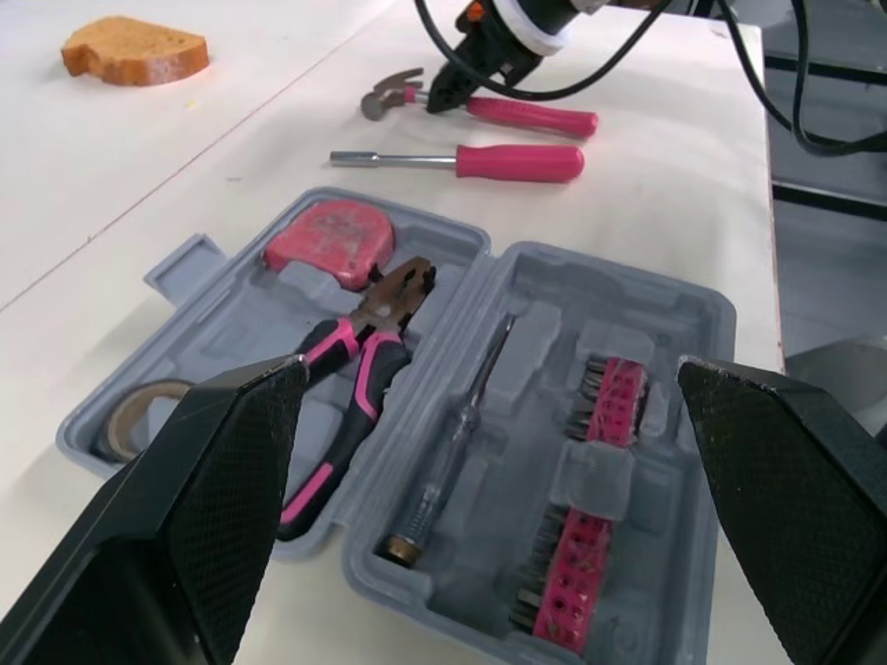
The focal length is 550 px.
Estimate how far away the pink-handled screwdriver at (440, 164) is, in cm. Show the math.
Actual size ≈ 17.4 cm
Edge pixels: (331, 164), (584, 164)
Size in the image = 584 − 331 = 253 px
Depth = focal length × actual size / size in the image = 550 × 17.4 / 253 = 37.8 cm
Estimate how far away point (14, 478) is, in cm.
21.9
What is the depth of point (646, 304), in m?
0.28
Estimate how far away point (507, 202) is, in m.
0.35
